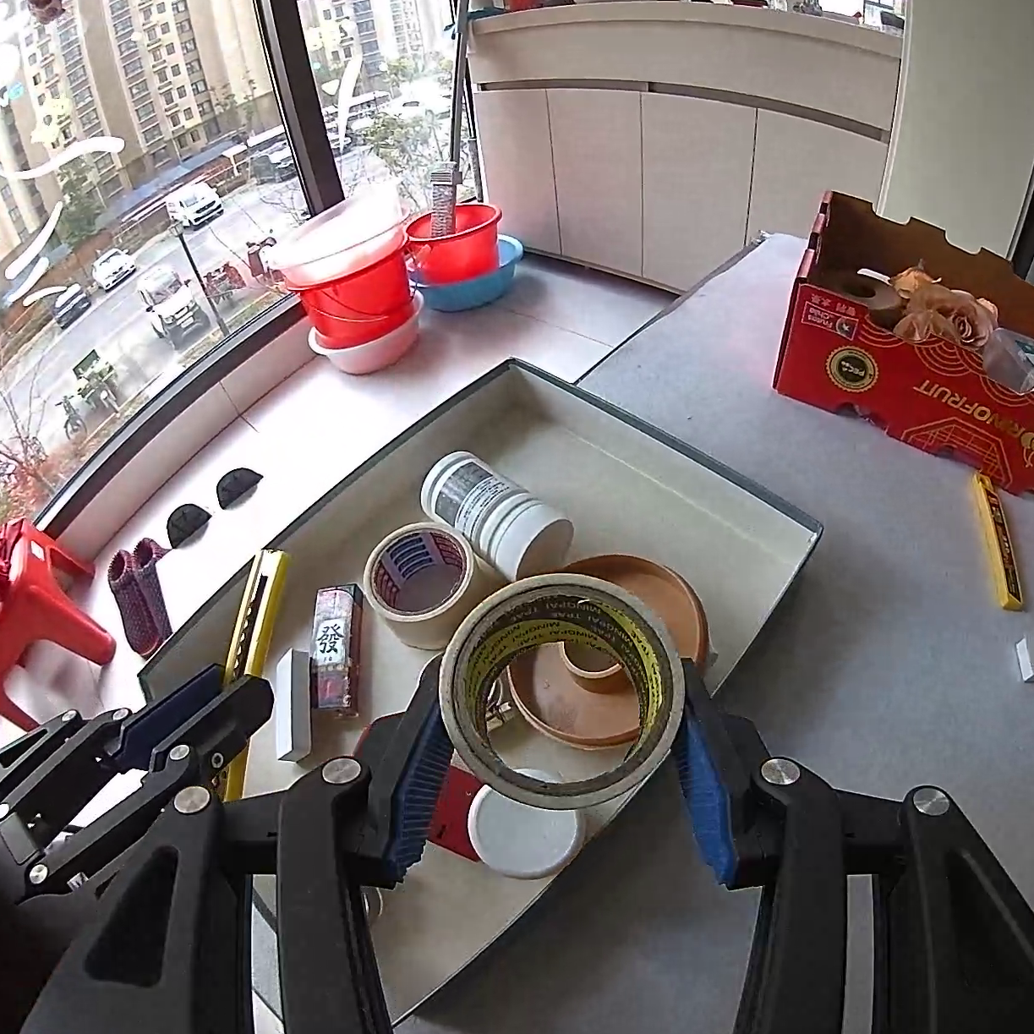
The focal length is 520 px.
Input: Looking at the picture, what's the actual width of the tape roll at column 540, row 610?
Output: It measures about 47 millimeters.
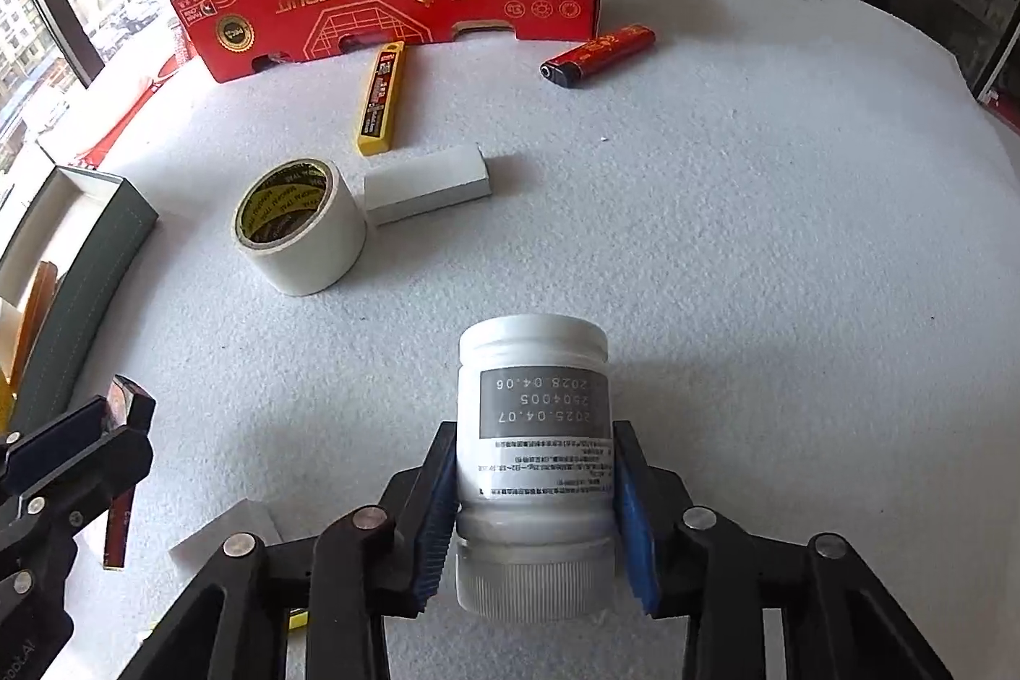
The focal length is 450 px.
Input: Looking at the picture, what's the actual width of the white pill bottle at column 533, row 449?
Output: It measures about 35 millimeters.
